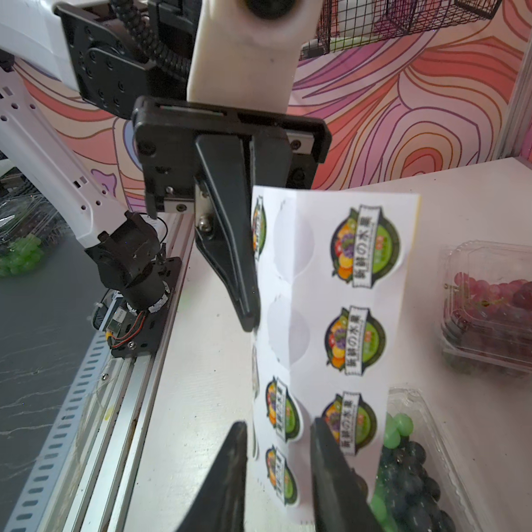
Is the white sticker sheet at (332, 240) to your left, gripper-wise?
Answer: No.
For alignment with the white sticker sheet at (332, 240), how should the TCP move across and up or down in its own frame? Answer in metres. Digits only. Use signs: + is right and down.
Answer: (0.013, -0.057)
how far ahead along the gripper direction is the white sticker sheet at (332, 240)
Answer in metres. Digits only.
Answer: 0.012
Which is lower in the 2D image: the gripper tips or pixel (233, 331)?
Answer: The gripper tips.
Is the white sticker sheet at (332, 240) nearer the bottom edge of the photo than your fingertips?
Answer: No.
